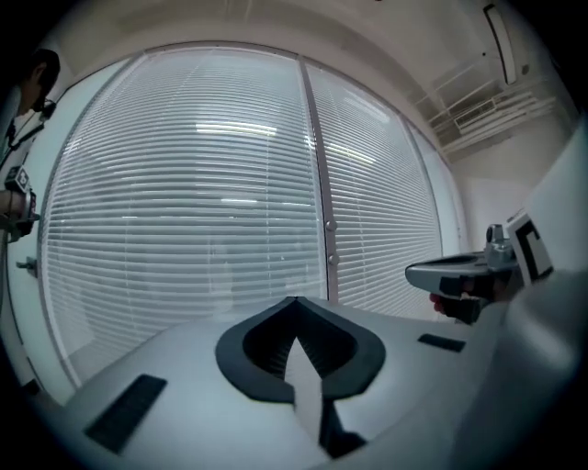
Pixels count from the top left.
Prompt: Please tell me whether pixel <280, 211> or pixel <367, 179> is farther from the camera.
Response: pixel <367, 179>

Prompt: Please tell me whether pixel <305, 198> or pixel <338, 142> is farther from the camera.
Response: pixel <338, 142>

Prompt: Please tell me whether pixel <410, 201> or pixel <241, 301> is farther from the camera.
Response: pixel <410, 201>

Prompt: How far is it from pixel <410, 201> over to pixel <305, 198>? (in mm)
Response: 607 mm

